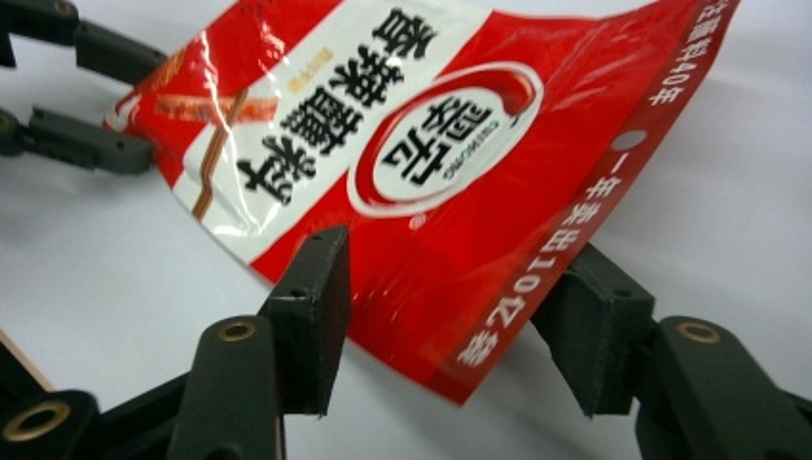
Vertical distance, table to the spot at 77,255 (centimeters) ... 0.0
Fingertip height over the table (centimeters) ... 2.6
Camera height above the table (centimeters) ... 12.8
